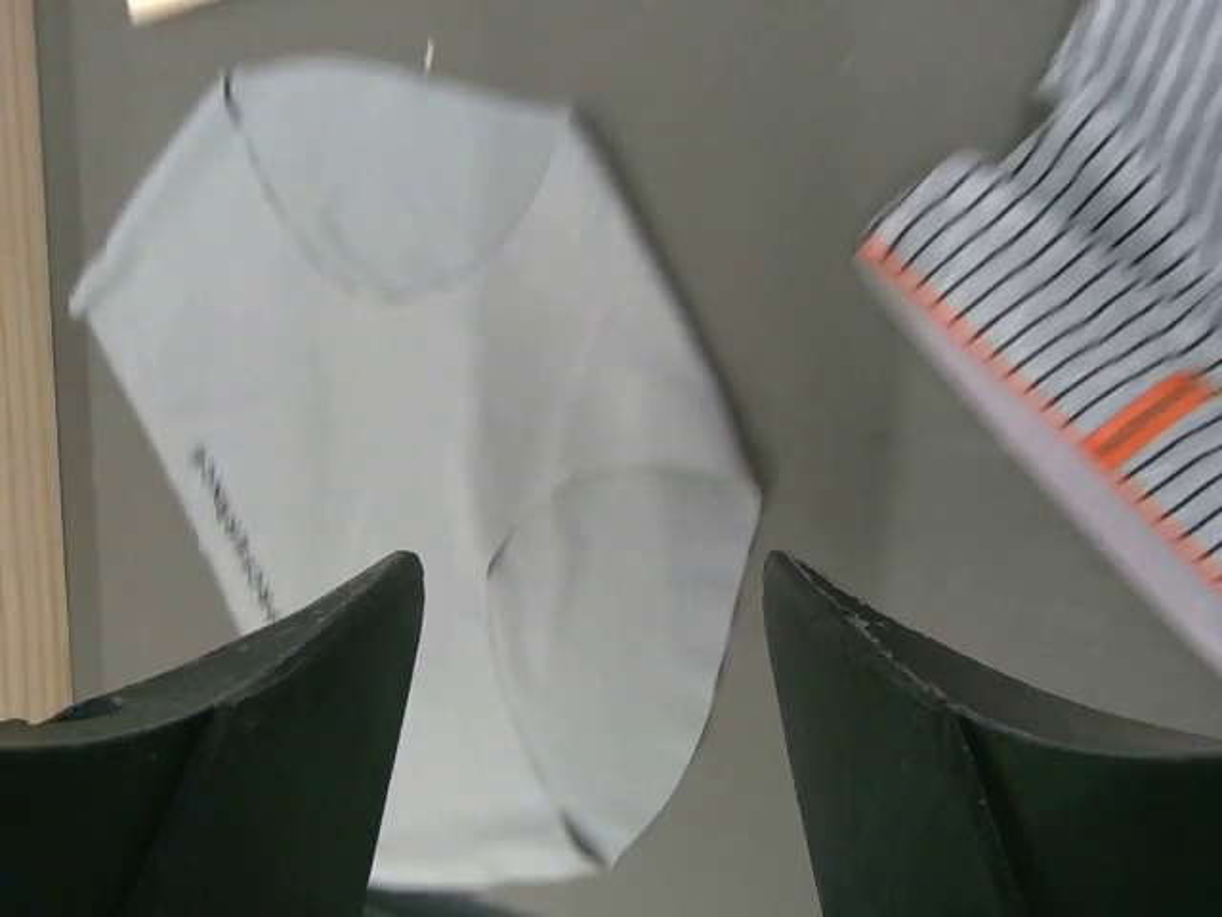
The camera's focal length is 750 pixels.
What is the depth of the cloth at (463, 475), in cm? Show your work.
True span ≈ 30.7 cm
Edge pixels: (251, 69), (645, 825)
Apparent span = √((645 - 251)² + (825 - 69)²) = 853 px
Depth = focal length × true span / apparent span = 750 × 30.7 / 853 = 27.0 cm
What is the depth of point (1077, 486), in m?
0.188
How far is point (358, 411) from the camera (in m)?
0.275
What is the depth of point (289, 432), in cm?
28.9
